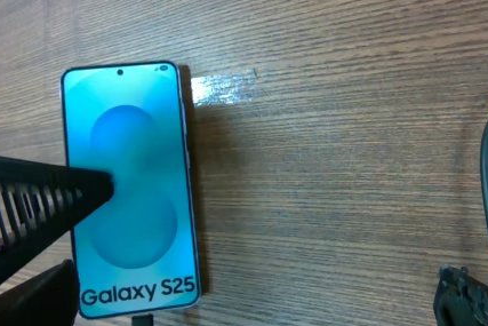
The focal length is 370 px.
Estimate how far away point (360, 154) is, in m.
0.178
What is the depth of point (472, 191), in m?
0.156
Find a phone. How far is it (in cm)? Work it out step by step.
Position in the image: (126, 132)
Edge pixels: (118, 65), (140, 311)
Apparent span = sqrt((140 - 118)^2 + (311 - 65)^2) = 247 px
Physical span ≈ 13.9 cm
Depth = focal length * physical span / apparent span = 370 * 13.9 / 247 = 20.8 cm
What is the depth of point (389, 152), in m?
0.172
